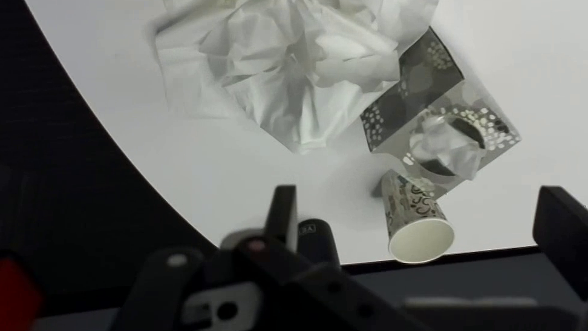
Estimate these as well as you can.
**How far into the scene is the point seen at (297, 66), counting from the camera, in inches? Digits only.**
18.0

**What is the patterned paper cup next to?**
A tissue box

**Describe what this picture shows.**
A robot gripper is over a white table holding crumpled white tissues, a grey and white tissue box, a patterned paper cup and a dark object partly hidden by the gripper.

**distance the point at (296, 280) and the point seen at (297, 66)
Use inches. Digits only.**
15.1

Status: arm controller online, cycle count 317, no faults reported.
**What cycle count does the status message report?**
317 cycles

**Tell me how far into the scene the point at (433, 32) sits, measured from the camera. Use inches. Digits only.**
17.9

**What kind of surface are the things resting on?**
They are on a smooth white tabletop with a curved edge.

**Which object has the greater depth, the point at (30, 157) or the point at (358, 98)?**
point at (30, 157)

